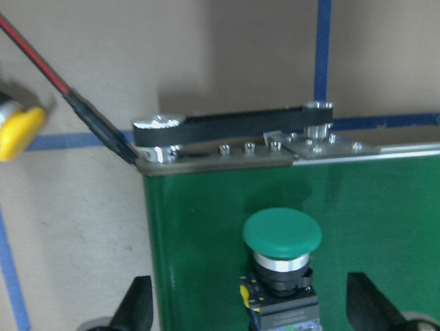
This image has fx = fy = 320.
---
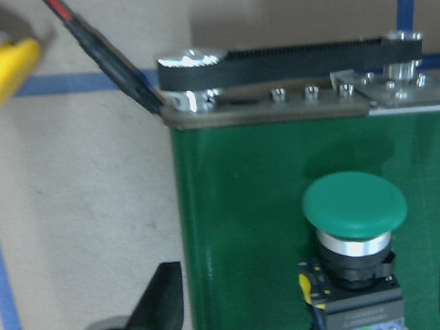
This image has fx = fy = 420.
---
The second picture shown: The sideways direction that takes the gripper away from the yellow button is right.
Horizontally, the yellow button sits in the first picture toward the left.
